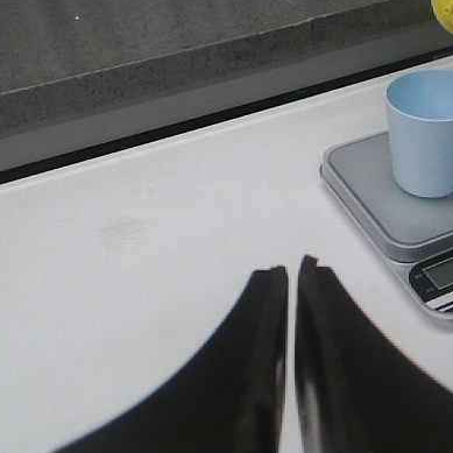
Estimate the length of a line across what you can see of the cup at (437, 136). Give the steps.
Real size: about 9.9 cm
Edges: (437, 70), (437, 196)
Size in pixels = 196 - 70 = 126 px
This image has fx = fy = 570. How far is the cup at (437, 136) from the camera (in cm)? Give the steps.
Depth = focal length * real size / size in pixels = 570 * 9.9 / 126 = 44.8 cm
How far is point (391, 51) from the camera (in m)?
0.695
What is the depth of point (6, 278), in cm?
48.0
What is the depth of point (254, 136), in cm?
61.6
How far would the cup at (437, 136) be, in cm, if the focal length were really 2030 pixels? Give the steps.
Depth = focal length * real size / size in pixels = 2030 * 9.9 / 126 = 159.5 cm
